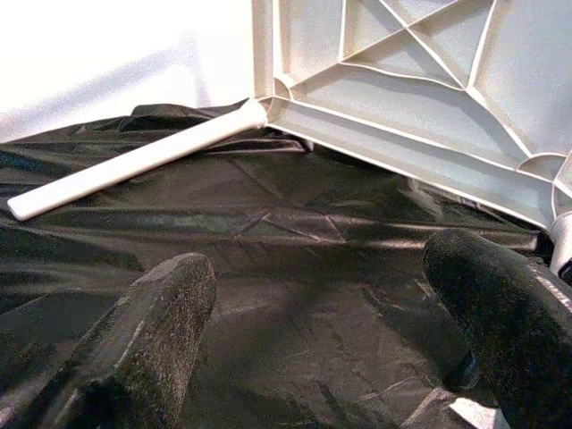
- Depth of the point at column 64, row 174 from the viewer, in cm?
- Approx. 41.7 cm
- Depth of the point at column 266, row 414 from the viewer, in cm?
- Approx. 23.2 cm
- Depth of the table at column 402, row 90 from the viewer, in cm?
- Approx. 44.3 cm
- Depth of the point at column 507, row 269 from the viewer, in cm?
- Approx. 7.4 cm
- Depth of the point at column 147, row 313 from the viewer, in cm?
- Approx. 6.7 cm
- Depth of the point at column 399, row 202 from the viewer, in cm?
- Approx. 42.4 cm
